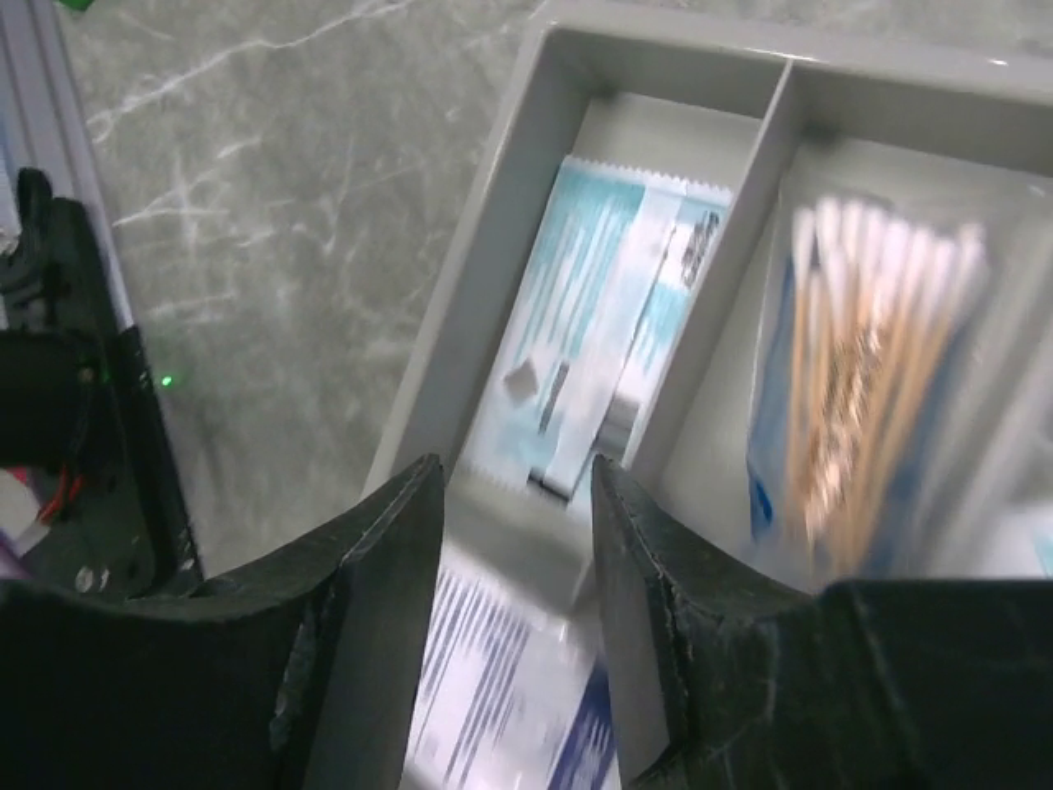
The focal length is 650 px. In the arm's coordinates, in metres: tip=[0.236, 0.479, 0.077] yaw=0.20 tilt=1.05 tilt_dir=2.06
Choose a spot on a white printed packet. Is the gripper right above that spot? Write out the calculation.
White printed packet: at (492, 690)
Where the gripper would land: (600, 469)
Error right in the image ≈ -0.024 m
Error up in the image ≈ -0.062 m
Image right, in the arm's axes = (cos(yaw), sin(yaw)) = (cos(0.20), sin(0.20)) = (0.980, 0.199)
Image up, in the arm's axes = (-sin(yaw), cos(yaw)) = (-0.199, 0.980)
Move = error right × image right + error up × image up = -0.024 × (0.980, 0.199) + (-0.062) × (-0.199, 0.980) = (-0.011, -0.066) m
Goal = tip + move = (0.236, 0.479) + (-0.011, -0.066) = (0.225, 0.413) m
Length of the move = √((-0.011)² + (-0.066)²) = 0.067 m
Lined up (within 0.02 m)? 0.067 ≥ 0.02, so no
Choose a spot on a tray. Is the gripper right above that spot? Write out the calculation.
Tray: at (492, 264)
Where the gripper would land: (600, 469)
Error right in the image ≈ -0.030 m
Error up in the image ≈ 0.064 m
Image right, in the arm's axes = (cos(yaw), sin(yaw)) = (cos(0.20), sin(0.20)) = (0.980, 0.199)
Image up, in the arm's axes = (-sin(yaw), cos(yaw)) = (-0.199, 0.980)
Move = error right × image right + error up × image up = -0.030 × (0.980, 0.199) + 0.064 × (-0.199, 0.980) = (-0.042, 0.057) m
Goal = tip + move = (0.236, 0.479) + (-0.042, 0.057) = (0.194, 0.536) m
Length of the move = √((-0.042)² + 0.057²) = 0.071 m
Lined up (within 0.02 m)? 0.071 ≥ 0.02, so no
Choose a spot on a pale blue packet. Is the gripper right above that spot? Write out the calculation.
Pale blue packet: at (603, 339)
Where the gripper would land: (600, 469)
Error right in the image ≈ 0.003 m
Error up in the image ≈ 0.039 m
Image right, in the arm's axes = (cos(yaw), sin(yaw)) = (cos(0.20), sin(0.20)) = (0.980, 0.199)
Image up, in the arm's axes = (-sin(yaw), cos(yaw)) = (-0.199, 0.980)
Move = error right × image right + error up × image up = 0.003 × (0.980, 0.199) + 0.039 × (-0.199, 0.980) = (-0.005, 0.039) m
Goal = tip + move = (0.236, 0.479) + (-0.005, 0.039) = (0.231, 0.518) m
Length of the move = √((-0.005)² + 0.039²) = 0.039 m
Lined up (within 0.02 m)? 0.039 ≥ 0.02, so no
